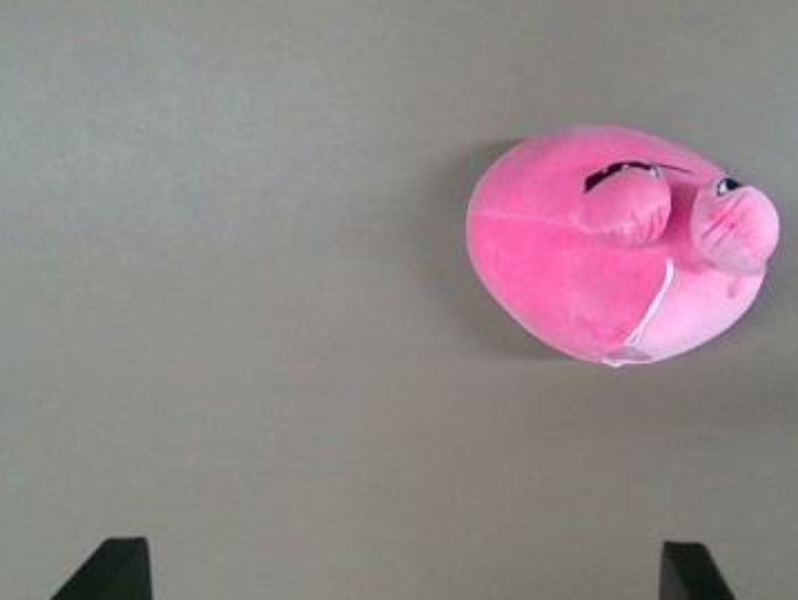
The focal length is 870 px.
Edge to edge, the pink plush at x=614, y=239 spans 18 centimeters.
